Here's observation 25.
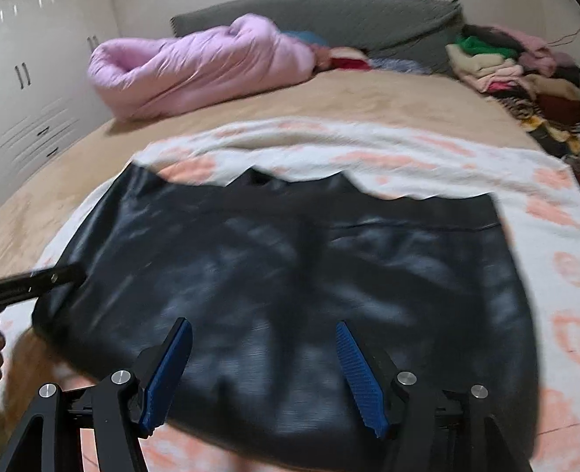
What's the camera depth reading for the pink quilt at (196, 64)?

29.3 inches.

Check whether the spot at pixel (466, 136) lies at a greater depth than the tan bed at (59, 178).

No.

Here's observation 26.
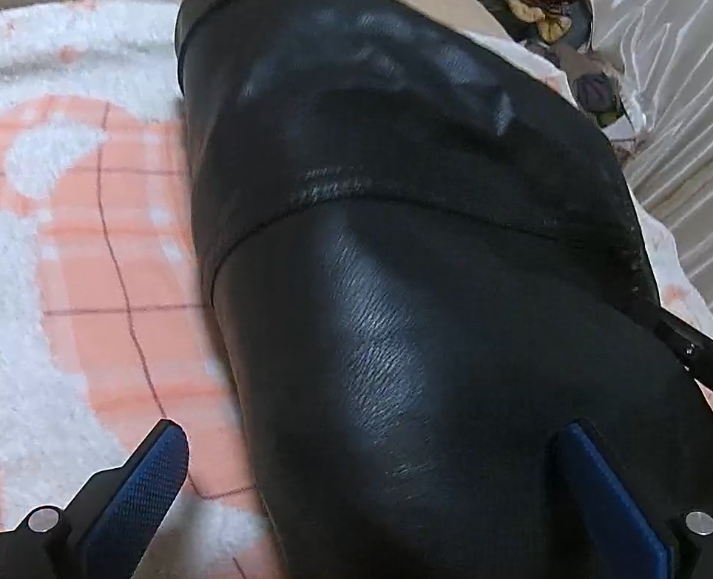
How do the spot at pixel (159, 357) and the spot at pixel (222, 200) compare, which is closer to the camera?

The spot at pixel (222, 200).

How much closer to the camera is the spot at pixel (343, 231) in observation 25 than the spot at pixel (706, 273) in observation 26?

38.1 inches.

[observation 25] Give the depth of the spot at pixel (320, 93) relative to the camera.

33.0 inches.

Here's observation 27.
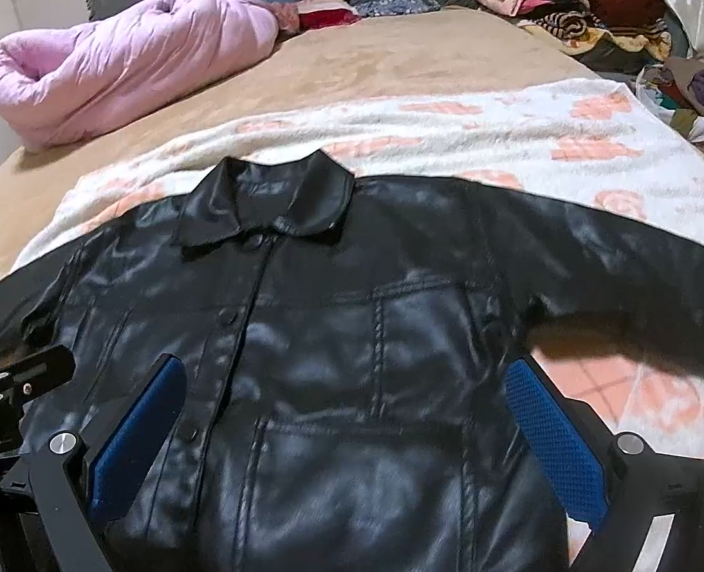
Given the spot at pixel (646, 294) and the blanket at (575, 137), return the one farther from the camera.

The blanket at (575, 137).

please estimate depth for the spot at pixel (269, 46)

42.9 inches.

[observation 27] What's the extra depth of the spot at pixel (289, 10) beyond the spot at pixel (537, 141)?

28.6 inches.

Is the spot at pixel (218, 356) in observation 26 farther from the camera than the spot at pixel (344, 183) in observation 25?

No.

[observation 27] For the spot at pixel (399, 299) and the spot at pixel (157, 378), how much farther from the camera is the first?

8.3 inches.

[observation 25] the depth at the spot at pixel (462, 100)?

32.2 inches.

